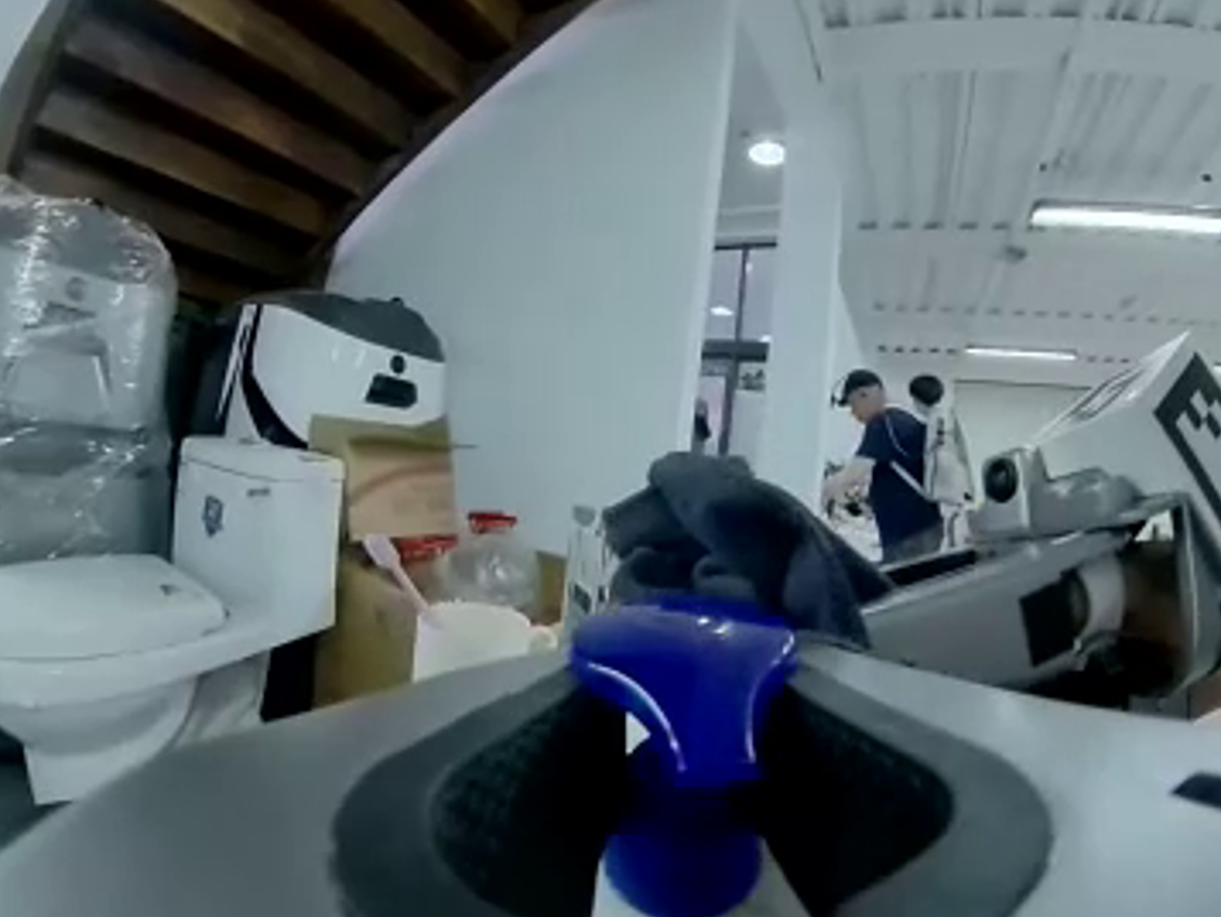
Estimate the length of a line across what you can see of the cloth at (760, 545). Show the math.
Real span ≈ 8.1 cm
Edge pixels: (603, 516), (868, 566)
Apparent span = √((868 - 603)² + (566 - 516)²) = 270 px
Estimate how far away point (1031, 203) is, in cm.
238.8
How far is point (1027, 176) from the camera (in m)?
2.576
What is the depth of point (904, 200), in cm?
316.6
